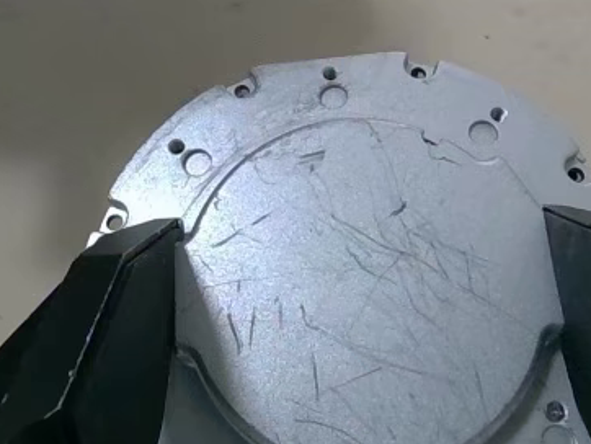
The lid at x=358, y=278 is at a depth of 10 centimeters.
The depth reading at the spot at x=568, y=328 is 9 centimeters.
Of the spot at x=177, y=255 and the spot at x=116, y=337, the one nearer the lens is the spot at x=116, y=337.
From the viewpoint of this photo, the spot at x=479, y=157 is 10 centimeters away.
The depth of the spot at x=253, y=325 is 10 centimeters.
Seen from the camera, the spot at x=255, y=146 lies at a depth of 10 centimeters.
